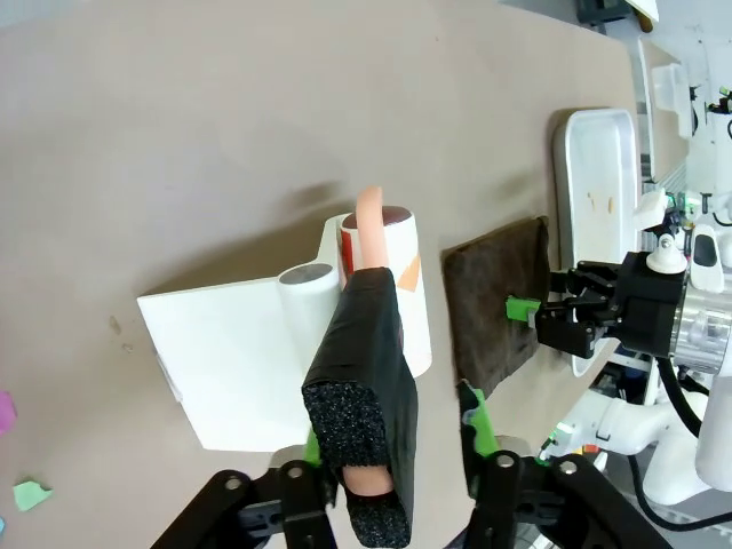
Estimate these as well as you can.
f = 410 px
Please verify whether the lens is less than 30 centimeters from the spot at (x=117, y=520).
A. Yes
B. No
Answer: A. Yes
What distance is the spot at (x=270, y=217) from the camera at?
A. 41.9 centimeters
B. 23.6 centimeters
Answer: B. 23.6 centimeters
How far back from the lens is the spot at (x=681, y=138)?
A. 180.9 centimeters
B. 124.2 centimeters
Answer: A. 180.9 centimeters
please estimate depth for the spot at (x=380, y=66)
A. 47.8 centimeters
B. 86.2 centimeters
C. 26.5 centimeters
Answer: C. 26.5 centimeters
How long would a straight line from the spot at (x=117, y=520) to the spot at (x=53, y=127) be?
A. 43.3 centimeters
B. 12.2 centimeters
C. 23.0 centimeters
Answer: C. 23.0 centimeters
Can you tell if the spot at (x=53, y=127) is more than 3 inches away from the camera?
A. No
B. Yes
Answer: B. Yes
